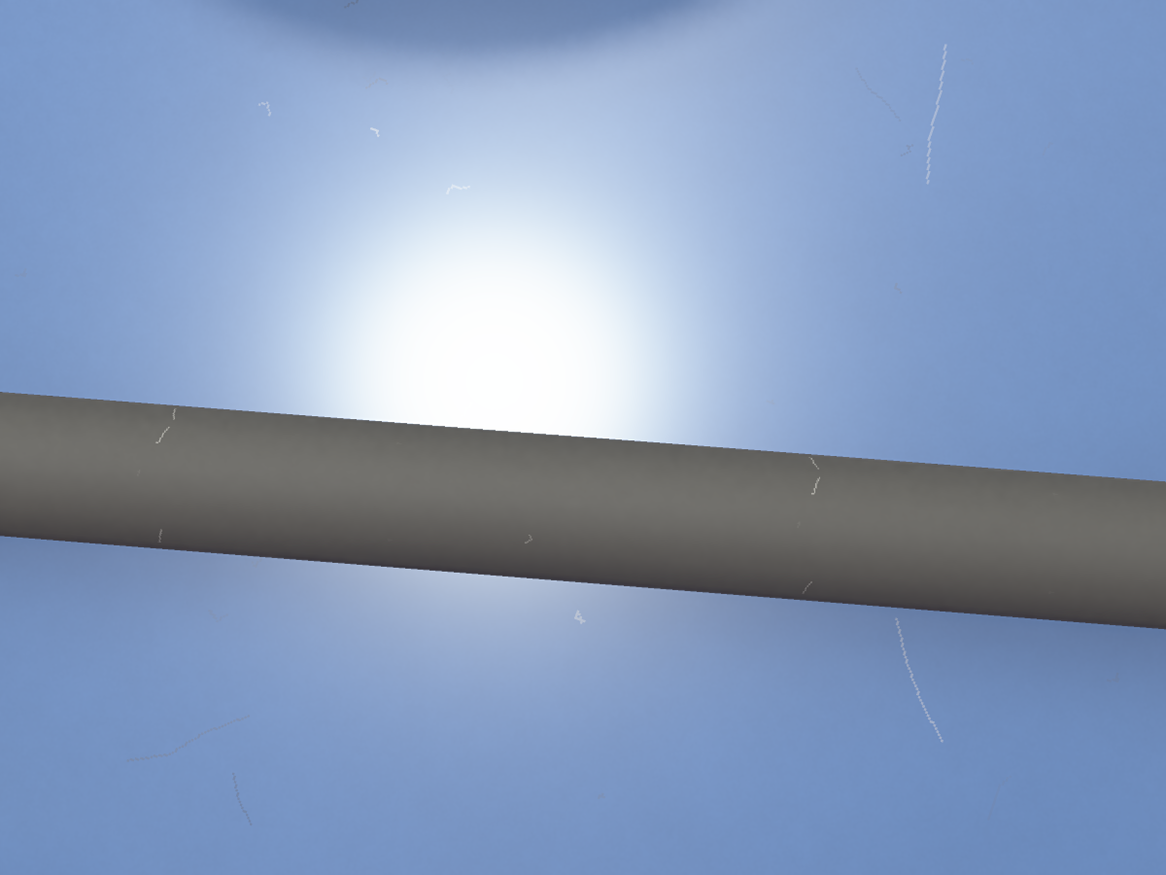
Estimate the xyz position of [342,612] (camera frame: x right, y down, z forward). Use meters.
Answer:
(-0.044, 0.032, 0.235)

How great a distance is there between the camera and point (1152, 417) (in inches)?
9.27

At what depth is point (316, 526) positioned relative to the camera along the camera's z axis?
213mm

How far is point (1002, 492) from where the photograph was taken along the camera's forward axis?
21.2 centimetres

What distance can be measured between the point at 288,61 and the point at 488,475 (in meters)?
0.09

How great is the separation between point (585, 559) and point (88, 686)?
9.6 centimetres

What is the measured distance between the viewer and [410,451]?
214 millimetres

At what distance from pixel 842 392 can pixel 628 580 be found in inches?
2.17

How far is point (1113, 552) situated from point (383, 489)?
0.12 m

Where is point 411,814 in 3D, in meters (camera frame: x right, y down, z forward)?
(-0.031, 0.067, 0.231)

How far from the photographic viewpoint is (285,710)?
23.4 cm

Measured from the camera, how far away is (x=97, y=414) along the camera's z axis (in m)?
0.22

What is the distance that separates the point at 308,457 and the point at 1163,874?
0.542 feet

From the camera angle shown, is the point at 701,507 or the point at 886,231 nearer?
the point at 701,507

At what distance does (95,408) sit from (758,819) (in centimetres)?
13.5

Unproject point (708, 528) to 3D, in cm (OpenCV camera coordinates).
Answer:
(2.0, 1.5, 21.0)

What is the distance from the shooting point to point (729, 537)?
210 mm

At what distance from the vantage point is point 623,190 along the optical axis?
0.793ft

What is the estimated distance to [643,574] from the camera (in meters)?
0.21

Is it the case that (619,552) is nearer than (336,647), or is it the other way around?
(619,552)
